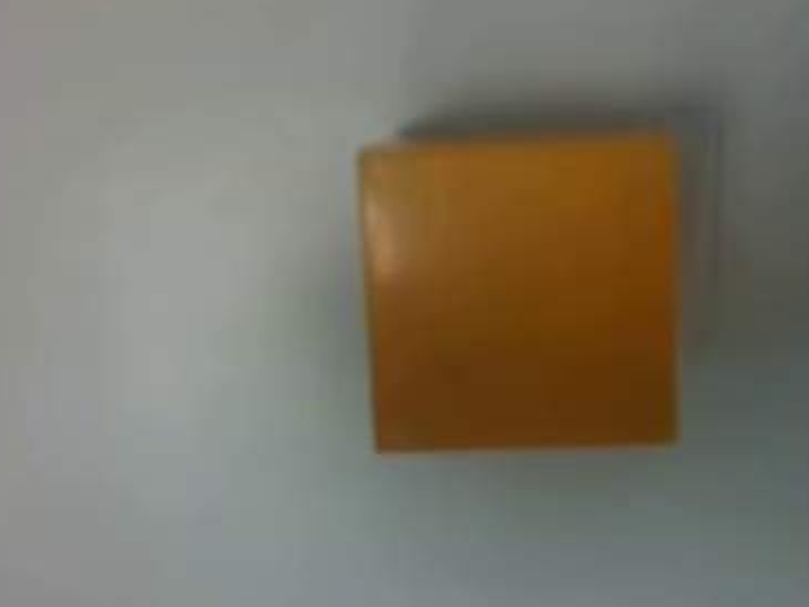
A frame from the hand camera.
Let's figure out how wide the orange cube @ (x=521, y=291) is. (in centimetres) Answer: About 4.0 cm across.
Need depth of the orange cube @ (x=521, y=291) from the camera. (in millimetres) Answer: Roughly 168 mm.
